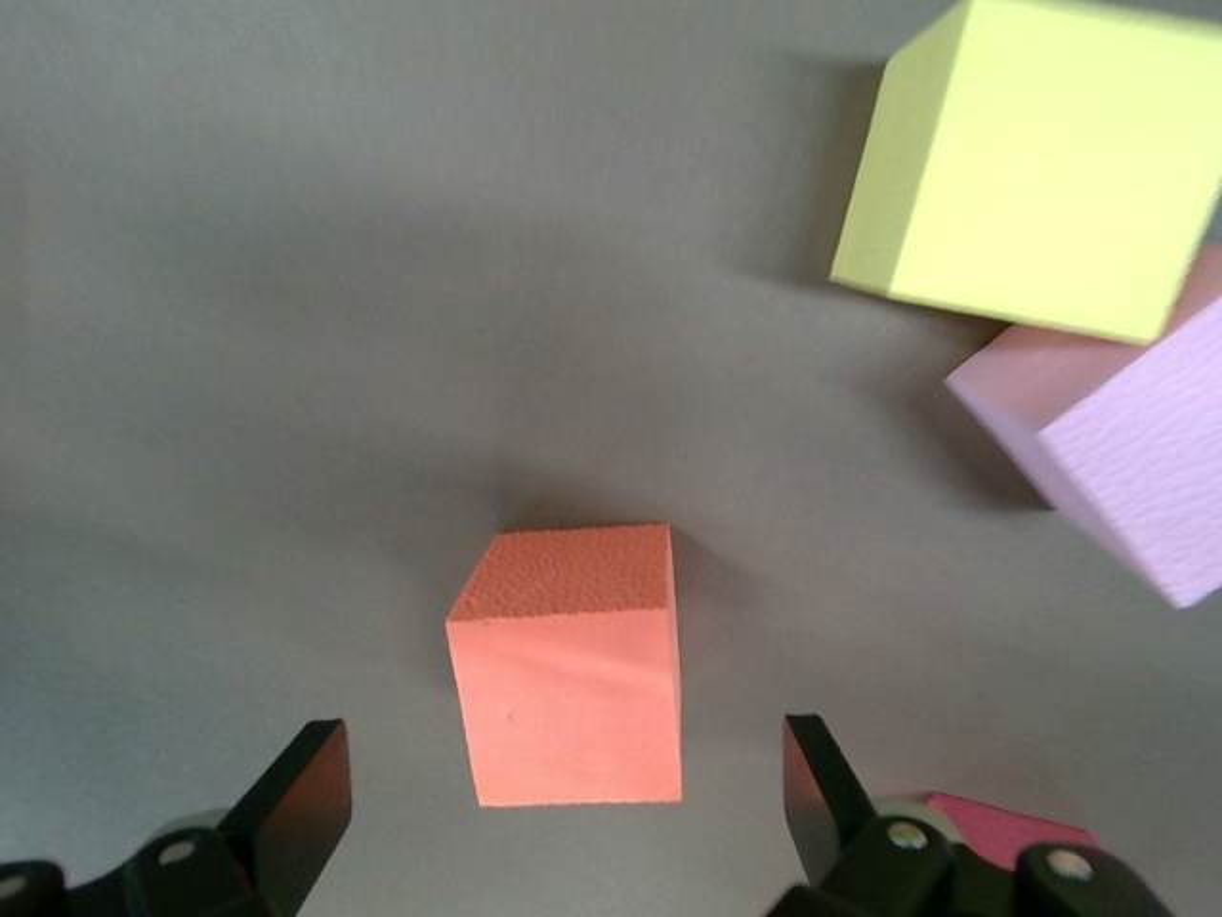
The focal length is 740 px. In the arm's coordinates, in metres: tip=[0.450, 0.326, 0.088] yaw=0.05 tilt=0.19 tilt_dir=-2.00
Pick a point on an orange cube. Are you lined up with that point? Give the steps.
Orange cube: pixel (569, 663)
Spot straight below the gripper: (582, 660)
Error right in the image ≈ -0.003 m
Error up in the image ≈ -0.001 m
Image right, in the arm's axes = (cos(yaw), sin(yaw)) = (cos(0.05), sin(0.05)) = (0.999, 0.050)
Image up, in the arm's axes = (-sin(yaw), cos(yaw)) = (-0.050, 0.999)
Move = error right * image right + error up * image up = -0.003 * (0.999, 0.050) + (-0.001) * (-0.050, 0.999) = (-0.003, -0.001) m
New position = tip + move = (0.450, 0.326) + (-0.003, -0.001) = (0.447, 0.325) m
Length of the move = sqrt((-0.003)^2 + (-0.001)^2) = 0.003 m
Lined up (within 0.02 m)? 0.003 < 0.02, so yes
